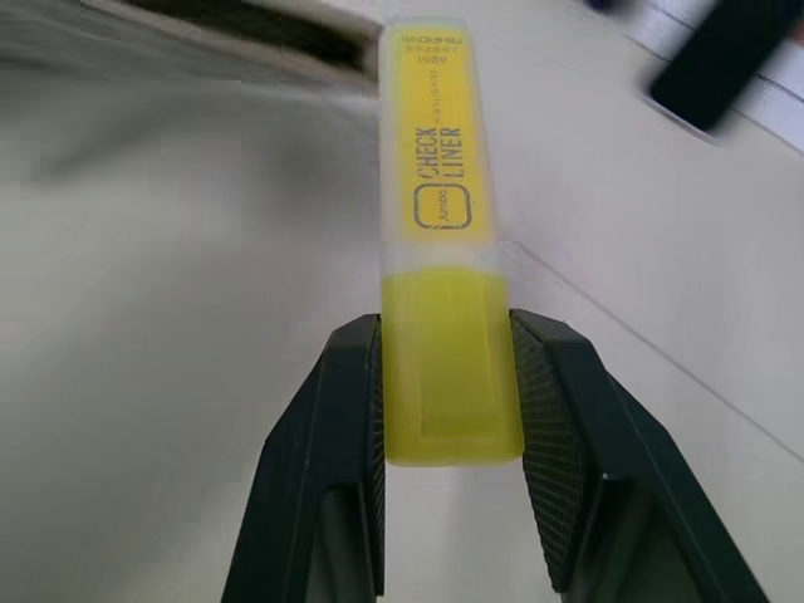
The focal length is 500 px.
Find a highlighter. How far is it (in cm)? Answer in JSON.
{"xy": [445, 315], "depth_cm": 9.1}
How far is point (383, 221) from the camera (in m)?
0.104
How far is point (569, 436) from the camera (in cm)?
6.4
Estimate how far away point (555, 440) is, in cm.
6.8
